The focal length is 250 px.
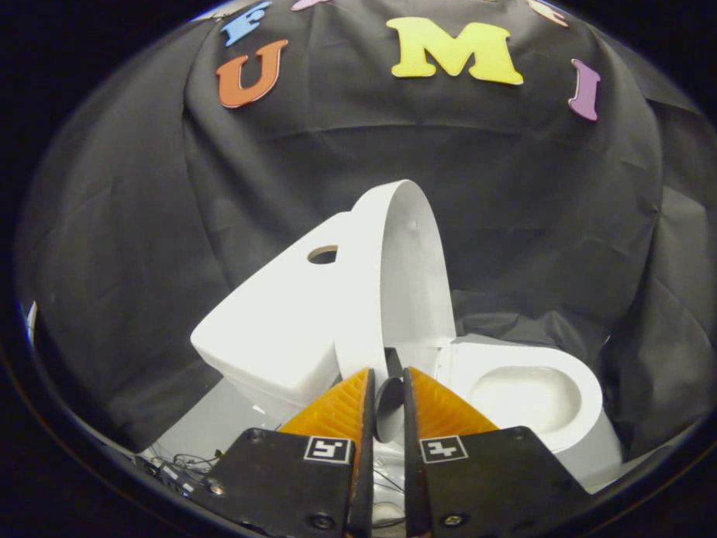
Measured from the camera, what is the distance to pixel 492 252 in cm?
86.0

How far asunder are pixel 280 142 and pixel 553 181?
3.161 ft

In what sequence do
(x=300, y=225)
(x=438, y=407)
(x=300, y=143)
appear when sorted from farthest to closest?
1. (x=300, y=225)
2. (x=300, y=143)
3. (x=438, y=407)

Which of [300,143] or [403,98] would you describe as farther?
[300,143]

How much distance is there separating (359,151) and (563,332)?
4.010ft

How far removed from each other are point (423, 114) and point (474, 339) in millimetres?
1110

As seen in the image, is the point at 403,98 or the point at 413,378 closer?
the point at 413,378

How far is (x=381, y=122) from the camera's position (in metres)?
0.641

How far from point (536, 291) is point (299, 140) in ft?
3.860

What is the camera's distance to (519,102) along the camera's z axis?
459mm

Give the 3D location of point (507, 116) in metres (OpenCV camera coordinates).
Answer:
(0.431, -0.547, 0.518)

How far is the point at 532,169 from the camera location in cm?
61.5

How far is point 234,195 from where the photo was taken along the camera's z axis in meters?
0.873

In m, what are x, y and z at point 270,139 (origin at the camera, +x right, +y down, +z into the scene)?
(-0.329, -0.519, 0.726)

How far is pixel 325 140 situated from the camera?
0.714 m

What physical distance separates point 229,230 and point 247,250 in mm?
127

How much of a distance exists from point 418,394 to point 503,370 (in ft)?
1.547

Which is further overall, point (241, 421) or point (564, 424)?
point (241, 421)

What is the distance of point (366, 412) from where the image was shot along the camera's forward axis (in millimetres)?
97

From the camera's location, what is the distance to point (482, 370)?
43.3cm

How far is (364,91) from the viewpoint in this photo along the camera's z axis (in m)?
0.569

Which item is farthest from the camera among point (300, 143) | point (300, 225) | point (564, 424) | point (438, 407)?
point (300, 225)

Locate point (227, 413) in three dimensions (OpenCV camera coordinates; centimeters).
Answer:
(-59.4, 69.3, 77.4)
